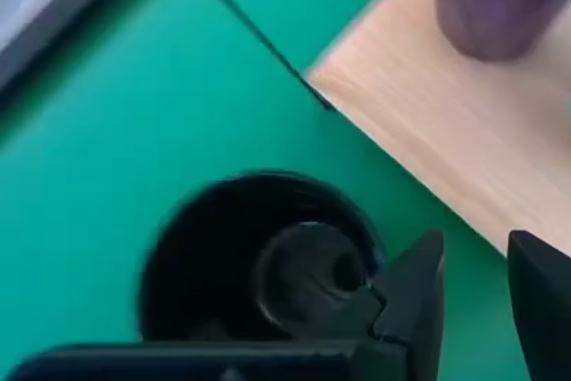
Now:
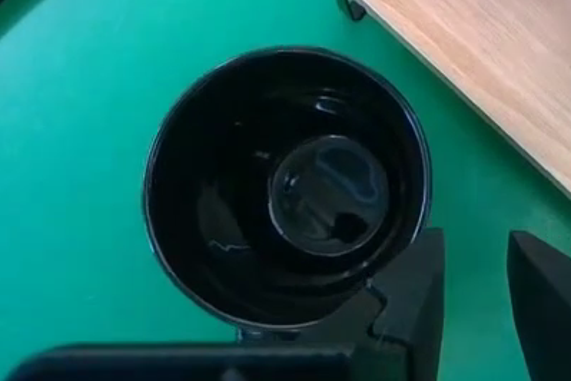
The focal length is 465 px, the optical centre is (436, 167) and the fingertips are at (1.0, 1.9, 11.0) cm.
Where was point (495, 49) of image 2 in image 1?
[454, 143]
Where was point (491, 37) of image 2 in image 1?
[450, 133]
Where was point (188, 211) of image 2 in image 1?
[178, 305]
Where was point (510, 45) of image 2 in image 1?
[468, 139]
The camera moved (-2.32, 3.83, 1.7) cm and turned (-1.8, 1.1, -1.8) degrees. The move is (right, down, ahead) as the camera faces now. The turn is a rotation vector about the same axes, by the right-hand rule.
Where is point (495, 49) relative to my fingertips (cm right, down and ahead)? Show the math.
Same point in image 1: (454, 143)
Lens distortion: small
Corrected for the turn = (454, 143) rotated by (1.8, -1.1, 1.8) degrees = (446, 129)
Parallax in y = 129 − 49 = 80 px
Pixels from centre = 129 − 167 = -38 px
Depth = (focal length × move down − pixels from centre × move ahead) / parallax = (465 × 3.83 − (-38) × 1.7) / 80 = (1780.95 − (-64.6)) / 80 = 1845.55 / 80 = 23.1 cm
Right of the camera = (x − centre x) × depth / focal length = (495 − 436) × 23.1 / 465 = 2.9 cm
Down from the camera = (y − centre y) × depth / focal length = (49 − 167) × 23.1 / 465 = -5.9 cm
From the fingertips = (right, down, depth) − fingertips = (2.9, -5.9, 23.1) − (1.0, 1.9, 11.0) = (1.9, -7.8, 12.1) cm
Between the fingers? no
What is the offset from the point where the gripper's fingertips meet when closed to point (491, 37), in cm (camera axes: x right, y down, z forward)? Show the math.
Same point in image 1: (450, 133)
Lens distortion: small
Corrected for the turn = (450, 133) rotated by (1.8, -1.1, 1.8) degrees = (442, 119)
Parallax in y = 119 − 37 = 82 px
Pixels from centre = 119 − 167 = -48 px
Depth = (focal length × move down − pixels from centre × move ahead) / parallax = (465 × 3.83 − (-48) × 1.7) / 82 = (1780.95 − (-81.6)) / 82 = 1862.55 / 82 = 22.7 cm
Right of the camera = (x − centre x) × depth / focal length = (491 − 436) × 22.7 / 465 = 2.7 cm
Down from the camera = (y − centre y) × depth / focal length = (37 − 167) × 22.7 / 465 = -6.3 cm
From the fingertips = (right, down, depth) − fingertips = (2.7, -6.3, 22.7) − (1.0, 1.9, 11.0) = (1.7, -8.2, 11.7) cm
Between the fingers? no
